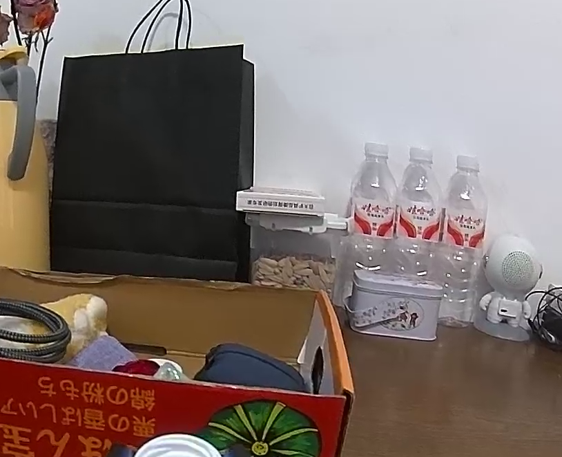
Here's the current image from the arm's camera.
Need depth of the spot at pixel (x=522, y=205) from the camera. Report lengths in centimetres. 68.9 cm
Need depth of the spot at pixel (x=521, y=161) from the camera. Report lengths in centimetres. 68.4 cm
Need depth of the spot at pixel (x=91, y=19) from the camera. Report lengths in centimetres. 71.7 cm
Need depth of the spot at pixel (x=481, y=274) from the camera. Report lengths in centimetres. 66.5 cm
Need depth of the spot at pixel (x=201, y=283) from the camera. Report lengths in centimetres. 43.9 cm
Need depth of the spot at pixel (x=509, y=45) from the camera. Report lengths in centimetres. 67.2 cm
